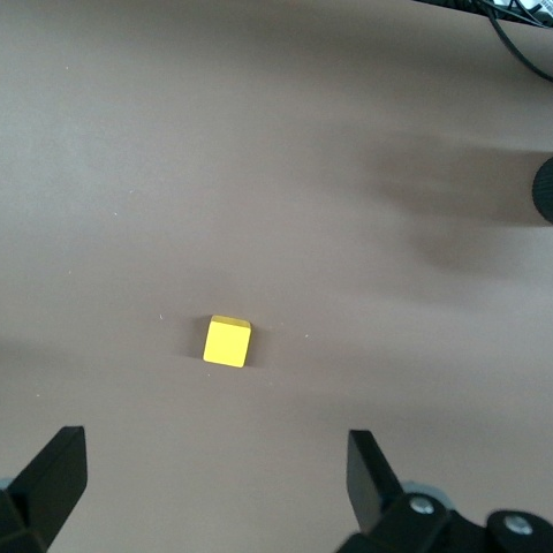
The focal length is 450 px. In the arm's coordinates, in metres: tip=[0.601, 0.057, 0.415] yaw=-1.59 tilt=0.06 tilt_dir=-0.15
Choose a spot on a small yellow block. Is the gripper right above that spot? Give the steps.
Small yellow block: pixel (228, 334)
Where the gripper would land: (236, 306)
Gap right in the picture ~ -0.009 m
Gap up in the picture ~ -0.028 m
Picture right, in the arm's axes = (cos(yaw), sin(yaw)) = (cos(-1.59), sin(-1.59)) = (-0.019, -1.000)
Picture up, in the arm's axes = (-sin(yaw), cos(yaw)) = (1.000, -0.019)
Move = gap right * picture right + gap up * picture up = -0.009 * (-0.019, -1.000) + (-0.028) * (1.000, -0.019) = (-0.028, 0.010) m
New position = tip + move = (0.601, 0.057) + (-0.028, 0.010) = (0.573, 0.067) m
Distance to move = sqrt((-0.028)**2 + 0.010**2) = 0.030 m
Lined up (within 0.02 m)? 0.030 >= 0.02, so no
